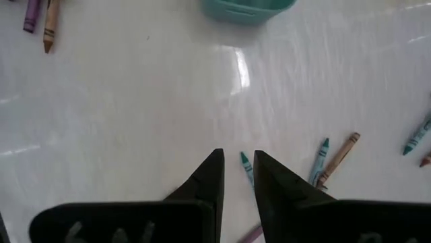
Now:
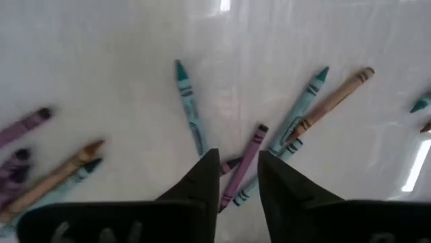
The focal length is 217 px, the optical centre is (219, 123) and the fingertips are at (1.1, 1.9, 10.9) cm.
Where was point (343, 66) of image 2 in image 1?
[338, 135]
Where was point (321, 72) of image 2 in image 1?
[325, 142]
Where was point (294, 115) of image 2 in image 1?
[315, 171]
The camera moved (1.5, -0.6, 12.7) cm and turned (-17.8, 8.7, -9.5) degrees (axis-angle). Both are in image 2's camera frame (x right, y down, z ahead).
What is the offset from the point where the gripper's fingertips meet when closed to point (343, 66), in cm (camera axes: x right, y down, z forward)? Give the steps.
In image 1: (338, 135)
Lens distortion: small
Without the rotation = (338, 135) rotated by (17.8, -8.7, 9.5) degrees = (302, 84)
Disparity in x = 302 − 343 = -41 px
Pixels from centre = 302 − 219 = 83 px
Depth = (focal length × move right − pixels from centre × move ahead) / disparity = (217 × 1.5 − 83 × 12.7) / (-41) = (325.5 − 1054.1) / (-41) = -728.6 / (-41) = 17.8 cm
Right of the camera = (x − centre x) × depth / focal length = (343 − 219) × 17.8 / 217 = 10.2 cm
Down from the camera = (y − centre y) × depth / focal length = (66 − 123) × 17.8 / 217 = -4.7 cm
From the fingertips = (right, down, depth) − fingertips = (10.2, -4.7, 17.8) − (1.1, 1.9, 10.9) = (9.1, -6.6, 6.9) cm
Between the fingers? no
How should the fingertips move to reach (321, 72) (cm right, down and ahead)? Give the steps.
In image 1: (325, 142)
Lens distortion: small
Without the rotation = (325, 142) rotated by (17.8, -8.7, 9.5) degrees = (289, 89)
Disparity in x = 289 − 321 = -32 px
Pixels from centre = 289 − 219 = 70 px
Depth = (focal length × move right − pixels from centre × move ahead) / disparity = (217 × 1.5 − 70 × 12.7) / (-32) = (325.5 − 889) / (-32) = -563.5 / (-32) = 17.6 cm
Right of the camera = (x − centre x) × depth / focal length = (321 − 219) × 17.6 / 217 = 8.3 cm
Down from the camera = (y − centre y) × depth / focal length = (72 − 123) × 17.6 / 217 = -4.1 cm
From the fingertips = (right, down, depth) − fingertips = (8.3, -4.1, 17.6) − (1.1, 1.9, 10.9) = (7.2, -6.0, 6.7) cm
Between the fingers? no
